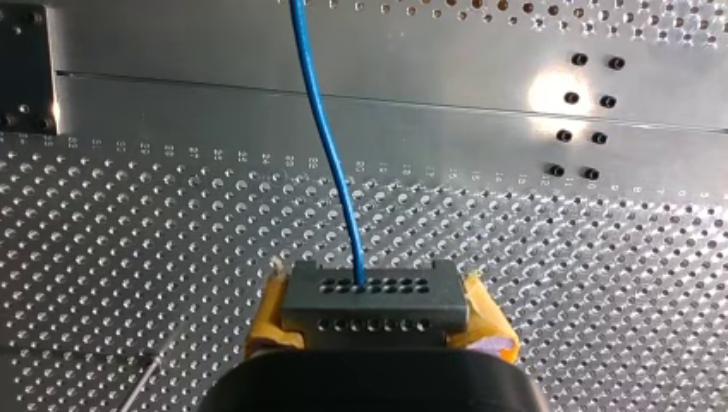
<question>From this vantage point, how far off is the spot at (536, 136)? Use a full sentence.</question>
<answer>From the look of it, the spot at (536, 136) is 43.2 centimeters from the camera.</answer>
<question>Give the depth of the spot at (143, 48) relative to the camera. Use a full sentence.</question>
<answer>From where the picture was taken, the spot at (143, 48) is about 40.8 centimeters away.</answer>
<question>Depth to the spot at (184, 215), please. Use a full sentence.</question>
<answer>Along the camera's viewing axis, the spot at (184, 215) is 45.1 centimeters out.</answer>
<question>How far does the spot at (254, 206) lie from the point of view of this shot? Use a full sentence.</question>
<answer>The distance from the camera to the spot at (254, 206) is 44.8 centimeters.</answer>
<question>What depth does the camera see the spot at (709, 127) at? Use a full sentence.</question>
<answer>The spot at (709, 127) has a depth from the camera of 43.2 centimeters.</answer>
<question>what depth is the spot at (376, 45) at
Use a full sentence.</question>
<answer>The distance from the camera to the spot at (376, 45) is 40.9 centimeters.</answer>
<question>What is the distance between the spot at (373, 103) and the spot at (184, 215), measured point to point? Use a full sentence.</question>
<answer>The estimated distance from the spot at (184, 215) to the spot at (373, 103) is 19.0 centimeters.</answer>
